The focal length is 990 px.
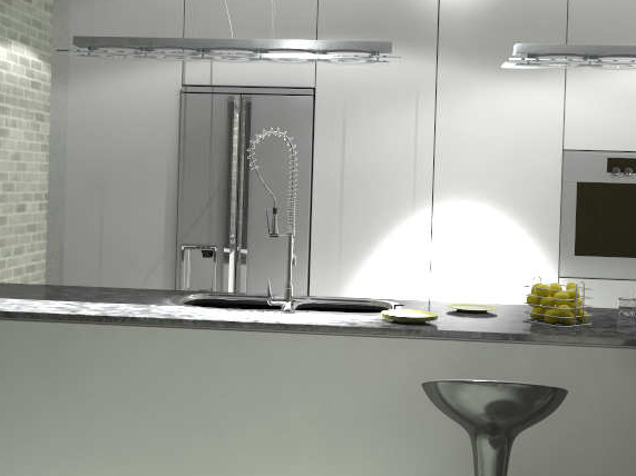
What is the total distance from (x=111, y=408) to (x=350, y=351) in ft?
3.03

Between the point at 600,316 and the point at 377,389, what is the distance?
1114 millimetres

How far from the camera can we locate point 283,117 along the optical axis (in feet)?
18.0

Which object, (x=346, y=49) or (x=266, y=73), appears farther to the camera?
(x=266, y=73)

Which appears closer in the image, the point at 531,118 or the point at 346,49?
the point at 346,49

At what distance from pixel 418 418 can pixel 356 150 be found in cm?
219

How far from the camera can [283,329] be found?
144 inches

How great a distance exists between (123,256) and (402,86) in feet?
6.09

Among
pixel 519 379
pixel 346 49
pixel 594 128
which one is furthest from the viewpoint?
pixel 594 128

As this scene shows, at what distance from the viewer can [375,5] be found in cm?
545

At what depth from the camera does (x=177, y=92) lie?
5.56 metres

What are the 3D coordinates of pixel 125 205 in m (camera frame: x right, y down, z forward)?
(-1.10, -0.19, 5.62)

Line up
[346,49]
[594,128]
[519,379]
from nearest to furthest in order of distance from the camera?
[519,379] → [346,49] → [594,128]

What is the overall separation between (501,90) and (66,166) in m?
2.50

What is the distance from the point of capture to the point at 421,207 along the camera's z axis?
5494 mm

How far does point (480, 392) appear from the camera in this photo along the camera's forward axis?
9.80 ft

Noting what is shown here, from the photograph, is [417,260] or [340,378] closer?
[340,378]

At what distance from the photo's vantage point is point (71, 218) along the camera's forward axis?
565 cm

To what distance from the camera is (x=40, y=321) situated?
3.74 m

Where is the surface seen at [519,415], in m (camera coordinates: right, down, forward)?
(0.61, 0.53, 3.02)

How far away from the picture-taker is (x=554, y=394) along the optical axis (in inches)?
119

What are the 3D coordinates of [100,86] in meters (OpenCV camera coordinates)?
(-1.24, -0.87, 5.59)

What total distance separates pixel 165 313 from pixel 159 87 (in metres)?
2.11
